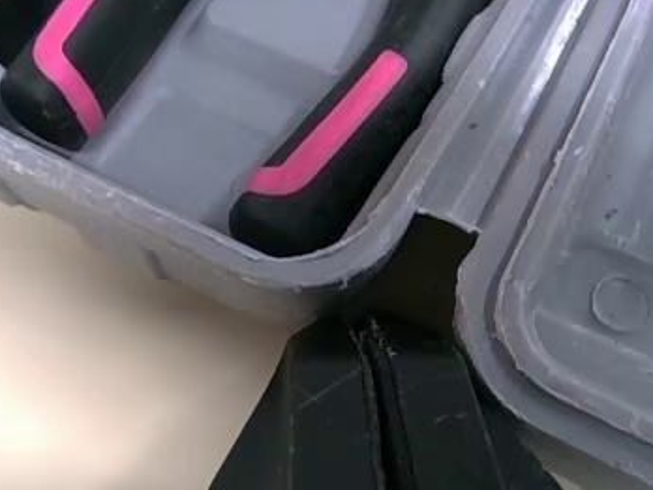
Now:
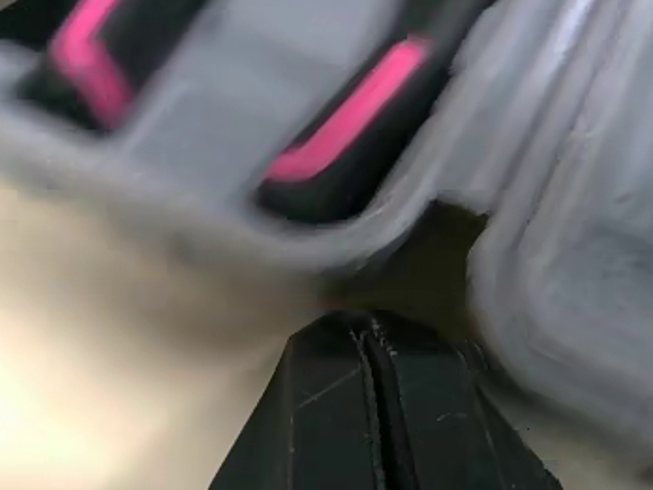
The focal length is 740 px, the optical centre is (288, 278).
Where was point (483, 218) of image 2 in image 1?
[471, 236]
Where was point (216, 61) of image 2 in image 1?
[198, 67]
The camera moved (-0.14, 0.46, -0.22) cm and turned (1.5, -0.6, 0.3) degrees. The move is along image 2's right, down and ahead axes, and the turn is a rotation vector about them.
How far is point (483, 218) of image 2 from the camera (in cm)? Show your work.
Same point in image 1: (471, 236)
Lens distortion: small
With the camera's turn undone = (471, 236) rotated by (-1.5, 0.6, -0.3) degrees = (479, 254)
Parallax in y = 254 - 218 = 36 px
Pixels from centre = 254 - 278 = -24 px
Depth = (focal length * move down - pixels from centre * move ahead) / parallax = (740 * 0.46 - (-24) * (-0.22)) / 36 = (340.4 - 5.28) / 36 = 335.12 / 36 = 9.3 cm
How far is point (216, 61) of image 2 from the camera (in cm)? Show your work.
Same point in image 1: (198, 67)
Lens distortion: small
With the camera's turn undone = (198, 67) rotated by (-1.5, 0.6, -0.3) degrees = (205, 88)
Parallax in y = 88 - 61 = 27 px
Pixels from centre = 88 - 278 = -190 px
Depth = (focal length * move down - pixels from centre * move ahead) / parallax = (740 * 0.46 - (-190) * (-0.22)) / 27 = (340.4 - 41.8) / 27 = 298.6 / 27 = 11.1 cm
